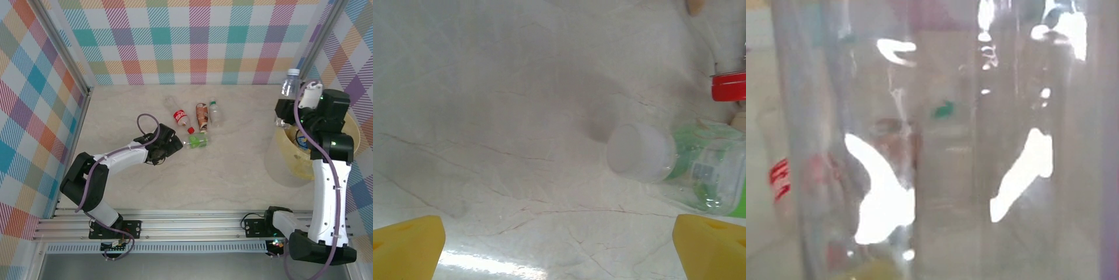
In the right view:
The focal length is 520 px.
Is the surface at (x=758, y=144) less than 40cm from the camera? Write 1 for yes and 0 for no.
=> 0
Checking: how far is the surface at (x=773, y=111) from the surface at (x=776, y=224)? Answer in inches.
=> approx. 7.1in
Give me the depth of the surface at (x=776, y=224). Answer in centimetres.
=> approx. 63.4cm
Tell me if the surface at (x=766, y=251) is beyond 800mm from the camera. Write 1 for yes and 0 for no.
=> 0
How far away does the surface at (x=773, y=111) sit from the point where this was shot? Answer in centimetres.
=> approx. 74.5cm
